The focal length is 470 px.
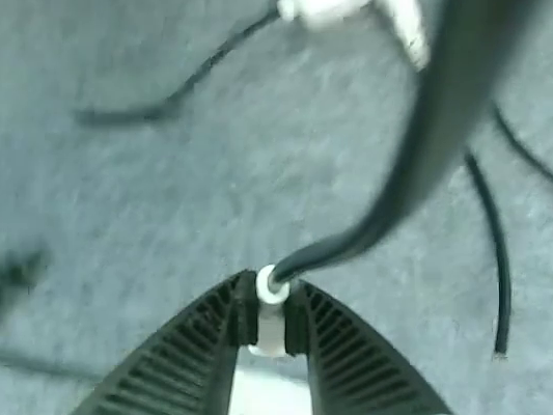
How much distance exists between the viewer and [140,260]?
9.83 inches

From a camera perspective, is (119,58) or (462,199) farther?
(119,58)

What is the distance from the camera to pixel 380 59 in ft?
0.697

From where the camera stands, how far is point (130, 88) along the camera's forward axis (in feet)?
0.809

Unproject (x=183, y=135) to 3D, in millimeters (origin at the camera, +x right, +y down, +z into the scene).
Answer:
(-47, -37, 240)

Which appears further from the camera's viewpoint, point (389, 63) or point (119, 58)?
point (119, 58)

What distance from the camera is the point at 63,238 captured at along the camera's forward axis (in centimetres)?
26.1

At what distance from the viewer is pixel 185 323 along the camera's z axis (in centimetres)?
10.6

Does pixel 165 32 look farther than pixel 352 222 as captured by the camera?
Yes

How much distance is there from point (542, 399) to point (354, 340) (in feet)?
0.494

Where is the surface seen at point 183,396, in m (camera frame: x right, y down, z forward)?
(-0.017, 0.034, 0.086)

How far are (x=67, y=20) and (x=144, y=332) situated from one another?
0.170 meters

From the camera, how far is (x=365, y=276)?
0.716ft

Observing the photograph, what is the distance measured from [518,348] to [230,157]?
159 mm

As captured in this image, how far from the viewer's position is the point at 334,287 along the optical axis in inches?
8.77

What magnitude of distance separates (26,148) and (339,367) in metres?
0.235

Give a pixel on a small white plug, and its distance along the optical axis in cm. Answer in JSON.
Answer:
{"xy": [270, 315], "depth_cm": 12.8}

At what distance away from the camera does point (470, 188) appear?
204 mm
